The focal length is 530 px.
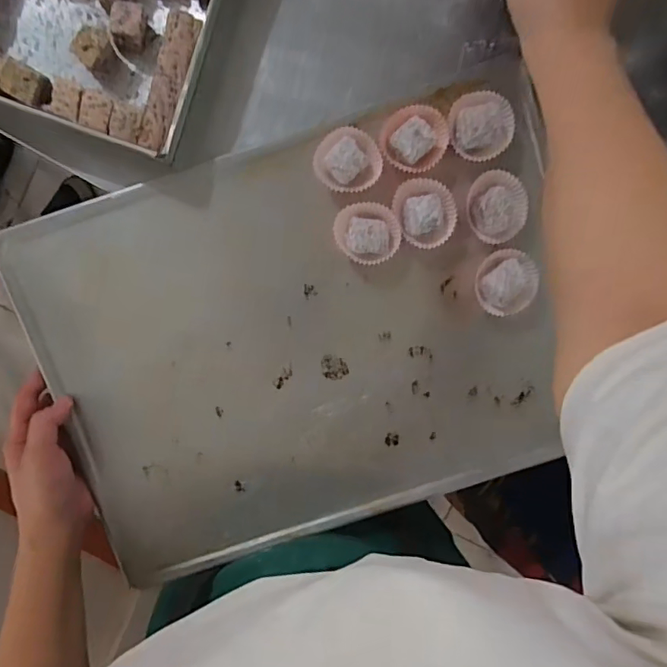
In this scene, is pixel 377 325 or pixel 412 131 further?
pixel 377 325

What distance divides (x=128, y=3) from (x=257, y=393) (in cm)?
31.4

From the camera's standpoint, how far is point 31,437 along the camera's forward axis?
394 millimetres

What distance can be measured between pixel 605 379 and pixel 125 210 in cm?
35.8

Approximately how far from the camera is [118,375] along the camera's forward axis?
43.9cm

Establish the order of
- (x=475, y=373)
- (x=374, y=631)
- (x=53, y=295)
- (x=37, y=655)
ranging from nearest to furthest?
(x=374, y=631), (x=37, y=655), (x=53, y=295), (x=475, y=373)

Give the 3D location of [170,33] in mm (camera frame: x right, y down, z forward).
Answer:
(-124, -227, 400)

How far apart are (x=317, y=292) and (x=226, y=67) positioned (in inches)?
8.54

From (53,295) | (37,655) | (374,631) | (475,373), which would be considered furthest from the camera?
(475,373)

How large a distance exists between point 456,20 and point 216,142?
0.217 meters

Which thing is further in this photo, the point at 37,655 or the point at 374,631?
the point at 37,655

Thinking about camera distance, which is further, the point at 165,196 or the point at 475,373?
the point at 475,373

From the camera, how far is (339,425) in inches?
18.16

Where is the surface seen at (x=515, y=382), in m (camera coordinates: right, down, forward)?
(0.154, 0.043, 0.468)

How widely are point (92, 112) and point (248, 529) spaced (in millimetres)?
363

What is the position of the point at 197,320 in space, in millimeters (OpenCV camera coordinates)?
(-115, -11, 441)

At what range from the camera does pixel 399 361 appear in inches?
18.25

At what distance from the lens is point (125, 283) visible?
1.416 ft

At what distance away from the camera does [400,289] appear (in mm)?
456

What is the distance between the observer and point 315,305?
0.450 metres

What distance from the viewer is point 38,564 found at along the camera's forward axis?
1.232 feet

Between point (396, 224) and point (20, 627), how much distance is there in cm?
41.1

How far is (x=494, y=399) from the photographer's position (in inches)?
18.55
